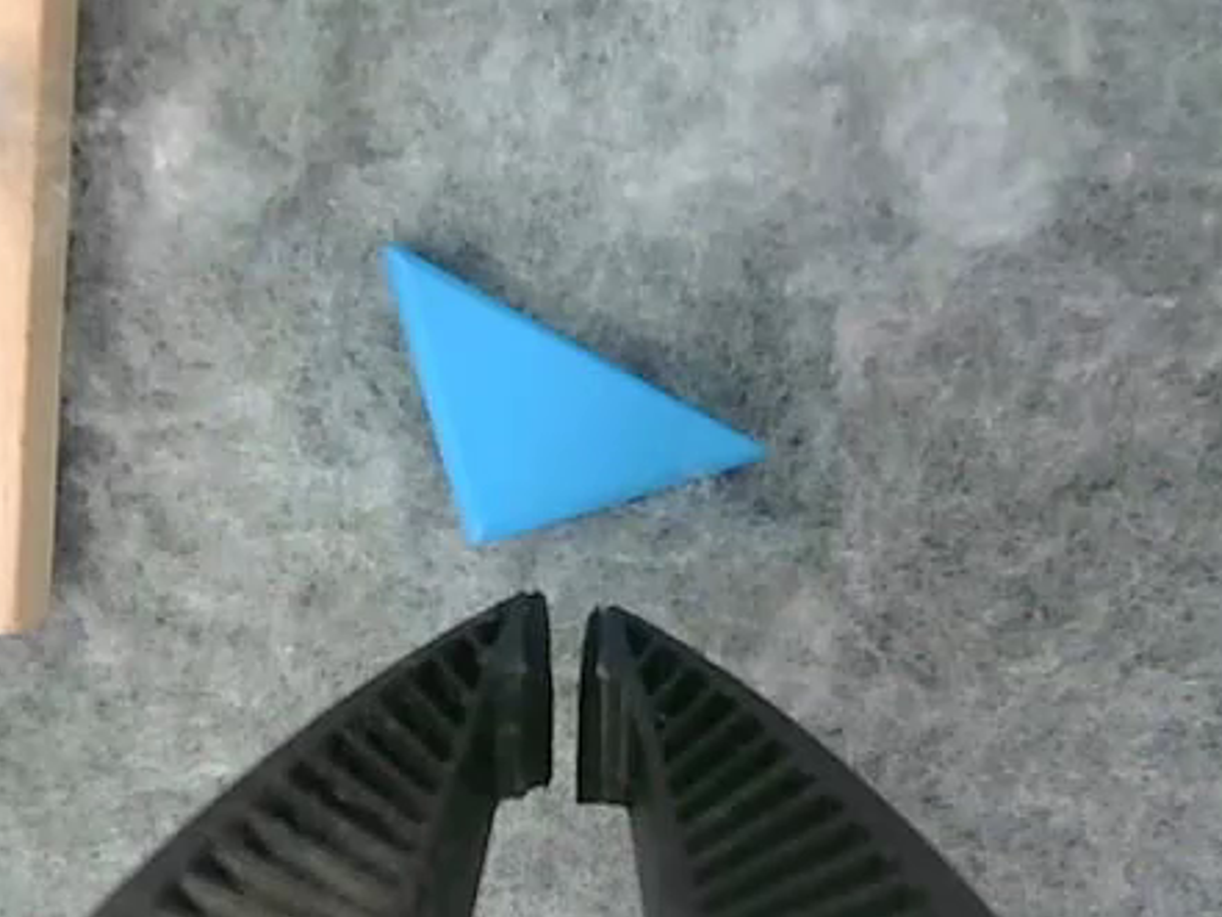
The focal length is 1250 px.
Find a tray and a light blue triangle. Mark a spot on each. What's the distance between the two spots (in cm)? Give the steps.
Tray: at (15, 331), depth ≈ 13.2 cm
Light blue triangle: at (544, 433), depth ≈ 13.6 cm
Difference across the image ≈ 5.6 cm
Depth difference = 13.6 − 13.2 = 0.4 cm
Distance = √(difference across the image² + depth difference²) = √(5.6² + 0.4²) = 5.6 cm
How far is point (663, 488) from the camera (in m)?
0.139
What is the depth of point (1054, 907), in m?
0.157
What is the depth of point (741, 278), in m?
0.143
